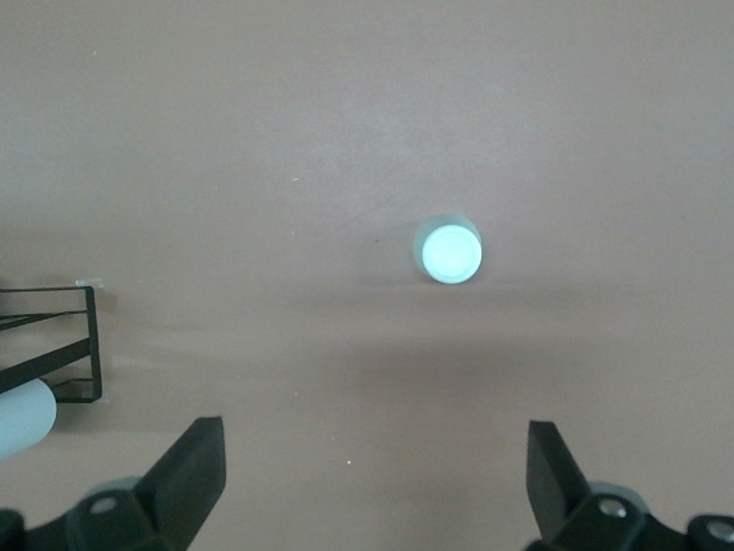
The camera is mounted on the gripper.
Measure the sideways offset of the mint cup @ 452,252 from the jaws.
right by 4.9 centimeters
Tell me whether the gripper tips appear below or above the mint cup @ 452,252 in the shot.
below
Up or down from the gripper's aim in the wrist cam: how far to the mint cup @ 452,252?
up by 1.6 centimeters
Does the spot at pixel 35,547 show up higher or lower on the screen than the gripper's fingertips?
lower
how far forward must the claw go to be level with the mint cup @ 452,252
about 32.3 centimeters
